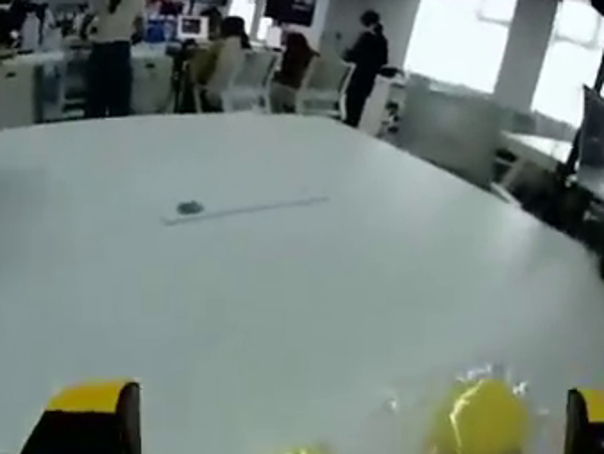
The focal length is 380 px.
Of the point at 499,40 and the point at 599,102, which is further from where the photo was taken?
the point at 499,40

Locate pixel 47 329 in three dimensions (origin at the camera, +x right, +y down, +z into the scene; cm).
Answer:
(-23.4, 9.3, 27.7)

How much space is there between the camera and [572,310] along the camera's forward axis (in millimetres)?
433

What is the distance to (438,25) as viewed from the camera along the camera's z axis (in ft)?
14.779

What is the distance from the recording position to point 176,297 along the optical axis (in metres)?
0.358

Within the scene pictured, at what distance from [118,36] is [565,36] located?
4.549 metres

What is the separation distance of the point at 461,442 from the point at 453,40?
5.320 meters

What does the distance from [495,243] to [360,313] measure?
1.137 ft

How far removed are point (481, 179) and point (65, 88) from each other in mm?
2931

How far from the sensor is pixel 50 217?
0.427 metres

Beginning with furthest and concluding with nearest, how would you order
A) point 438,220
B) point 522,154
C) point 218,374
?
1. point 522,154
2. point 438,220
3. point 218,374

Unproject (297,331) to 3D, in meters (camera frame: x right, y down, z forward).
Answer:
(-0.006, 0.098, 0.348)

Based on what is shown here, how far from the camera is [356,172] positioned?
783 millimetres

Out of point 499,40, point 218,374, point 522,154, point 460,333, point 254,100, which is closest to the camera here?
point 218,374

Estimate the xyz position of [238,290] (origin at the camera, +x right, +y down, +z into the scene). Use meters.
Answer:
(-0.066, 0.065, 0.386)

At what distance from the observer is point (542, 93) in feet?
11.880

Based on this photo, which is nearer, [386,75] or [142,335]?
[142,335]

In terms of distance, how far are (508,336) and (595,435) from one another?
36.4cm

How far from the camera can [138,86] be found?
2596 millimetres

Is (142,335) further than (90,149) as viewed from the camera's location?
No

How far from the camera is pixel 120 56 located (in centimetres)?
217.0

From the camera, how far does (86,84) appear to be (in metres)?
2.240

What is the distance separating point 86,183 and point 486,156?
1462 millimetres
